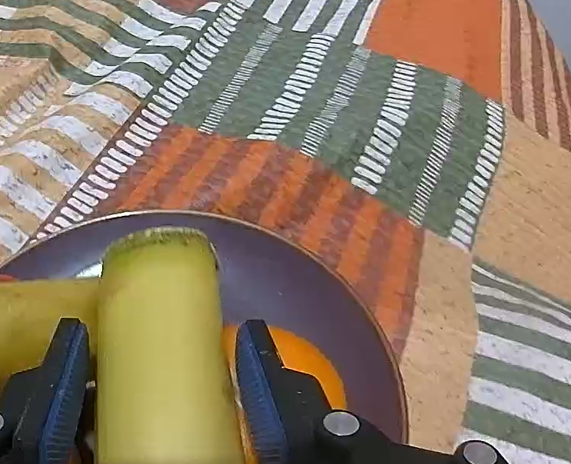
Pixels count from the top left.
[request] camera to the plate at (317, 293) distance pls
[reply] 17.5 centimeters
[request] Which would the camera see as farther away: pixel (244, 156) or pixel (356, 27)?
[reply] pixel (356, 27)
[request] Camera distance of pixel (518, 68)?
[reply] 31.7 centimeters
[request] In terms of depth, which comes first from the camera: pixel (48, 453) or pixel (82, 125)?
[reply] pixel (48, 453)
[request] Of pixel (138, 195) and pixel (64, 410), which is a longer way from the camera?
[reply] pixel (138, 195)
